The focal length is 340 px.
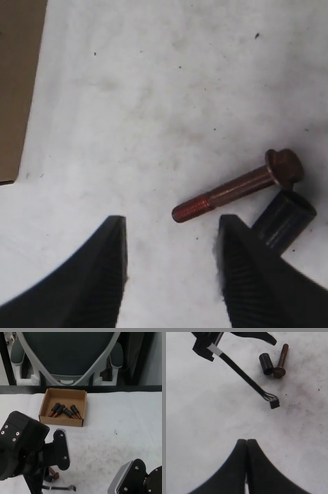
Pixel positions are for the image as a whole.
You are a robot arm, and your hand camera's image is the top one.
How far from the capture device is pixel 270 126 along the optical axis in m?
0.163

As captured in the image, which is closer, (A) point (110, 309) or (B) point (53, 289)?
(B) point (53, 289)

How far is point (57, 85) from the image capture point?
240 mm

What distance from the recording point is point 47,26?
0.239 metres

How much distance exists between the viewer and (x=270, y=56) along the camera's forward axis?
16.0 centimetres

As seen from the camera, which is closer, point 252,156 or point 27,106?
point 252,156

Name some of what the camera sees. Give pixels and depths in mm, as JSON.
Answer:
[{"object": "copper bolt", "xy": [234, 188], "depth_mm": 166}, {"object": "black sleeve", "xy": [285, 220], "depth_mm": 149}]

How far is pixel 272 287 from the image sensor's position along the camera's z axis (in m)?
0.075

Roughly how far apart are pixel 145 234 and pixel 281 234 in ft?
0.286

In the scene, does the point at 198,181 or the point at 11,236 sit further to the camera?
the point at 11,236

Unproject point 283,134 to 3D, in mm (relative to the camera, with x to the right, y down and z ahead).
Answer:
(57, -14, 160)

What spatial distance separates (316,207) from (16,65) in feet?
0.697

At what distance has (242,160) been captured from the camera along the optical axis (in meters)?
0.172

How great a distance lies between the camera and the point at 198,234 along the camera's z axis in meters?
0.190

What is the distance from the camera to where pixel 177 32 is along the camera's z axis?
0.606 feet

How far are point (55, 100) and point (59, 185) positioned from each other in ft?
0.202

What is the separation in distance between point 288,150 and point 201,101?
2.09 inches

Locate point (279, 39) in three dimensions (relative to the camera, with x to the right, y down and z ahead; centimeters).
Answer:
(5.4, -5.9, 15.7)
